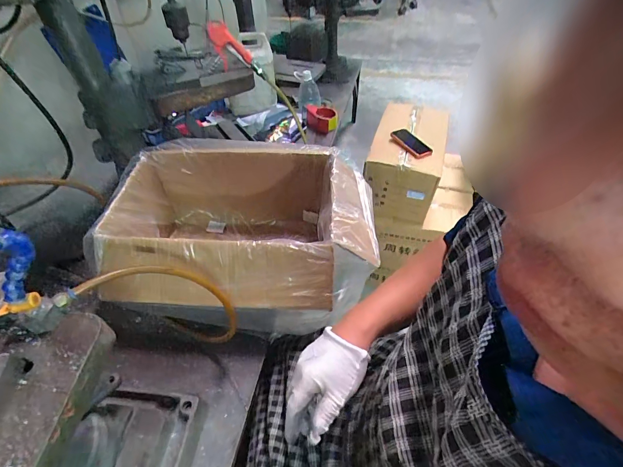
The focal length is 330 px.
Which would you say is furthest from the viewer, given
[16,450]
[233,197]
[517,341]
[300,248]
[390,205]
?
[390,205]

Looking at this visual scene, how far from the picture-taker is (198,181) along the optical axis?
0.814 m

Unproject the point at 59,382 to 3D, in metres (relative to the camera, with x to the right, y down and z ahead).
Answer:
(-0.248, 0.147, 0.325)

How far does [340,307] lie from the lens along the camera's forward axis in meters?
0.628

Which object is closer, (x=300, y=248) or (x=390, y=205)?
(x=300, y=248)

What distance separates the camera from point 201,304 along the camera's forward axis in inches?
23.89

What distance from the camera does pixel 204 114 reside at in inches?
49.09

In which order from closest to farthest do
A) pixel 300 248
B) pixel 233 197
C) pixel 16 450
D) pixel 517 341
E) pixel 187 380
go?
pixel 517 341 < pixel 16 450 < pixel 300 248 < pixel 187 380 < pixel 233 197

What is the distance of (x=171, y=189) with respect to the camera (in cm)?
83.0

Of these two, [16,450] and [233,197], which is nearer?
[16,450]

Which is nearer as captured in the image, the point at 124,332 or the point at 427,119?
the point at 124,332

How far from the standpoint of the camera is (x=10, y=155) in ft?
3.563

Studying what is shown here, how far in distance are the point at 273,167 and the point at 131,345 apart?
1.635 feet

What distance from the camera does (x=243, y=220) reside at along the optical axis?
0.870 meters

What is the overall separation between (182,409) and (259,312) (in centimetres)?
19.7

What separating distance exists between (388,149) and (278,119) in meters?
0.407

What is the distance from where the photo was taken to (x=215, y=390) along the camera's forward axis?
2.031 ft

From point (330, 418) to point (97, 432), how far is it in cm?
35.0

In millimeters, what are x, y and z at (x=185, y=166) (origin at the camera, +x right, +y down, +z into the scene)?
(-297, -159, 779)

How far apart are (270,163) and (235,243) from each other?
0.247m

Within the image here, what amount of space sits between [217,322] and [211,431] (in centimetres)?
18.3

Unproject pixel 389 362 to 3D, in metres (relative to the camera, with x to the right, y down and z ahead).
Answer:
(0.094, 0.155, 0.395)

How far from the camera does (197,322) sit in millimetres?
645
